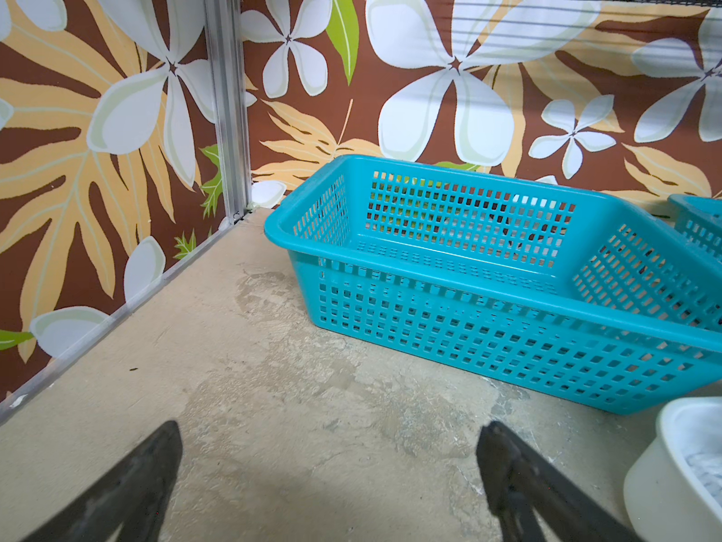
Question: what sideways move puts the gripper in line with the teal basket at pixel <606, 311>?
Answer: 0.160m to the right.

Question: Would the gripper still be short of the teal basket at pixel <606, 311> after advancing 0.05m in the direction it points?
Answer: Yes.

